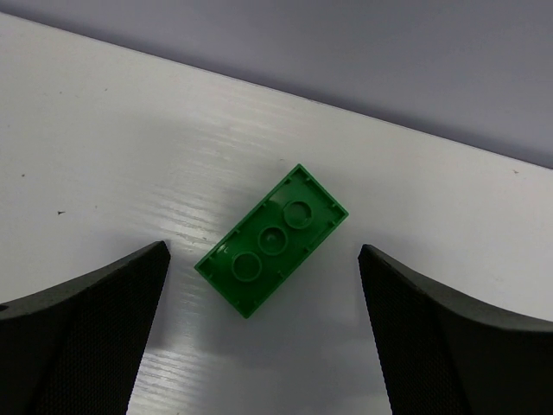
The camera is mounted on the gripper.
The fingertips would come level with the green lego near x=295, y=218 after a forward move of 1.1 cm.
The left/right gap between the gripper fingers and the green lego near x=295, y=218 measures 1.4 cm to the right.
